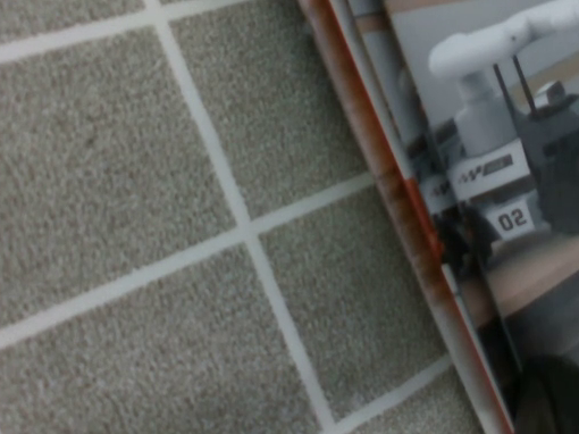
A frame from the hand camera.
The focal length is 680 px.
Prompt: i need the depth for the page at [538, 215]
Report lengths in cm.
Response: That's 13.0 centimetres.

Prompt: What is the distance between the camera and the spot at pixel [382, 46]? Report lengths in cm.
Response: I'd estimate 12.6 centimetres.

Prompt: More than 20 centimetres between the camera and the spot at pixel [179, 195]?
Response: no

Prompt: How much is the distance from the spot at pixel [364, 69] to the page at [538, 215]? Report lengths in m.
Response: About 0.043 metres.

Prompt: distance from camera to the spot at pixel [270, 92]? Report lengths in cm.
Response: 12.5 centimetres, roughly.

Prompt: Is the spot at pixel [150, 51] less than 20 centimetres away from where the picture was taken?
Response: yes

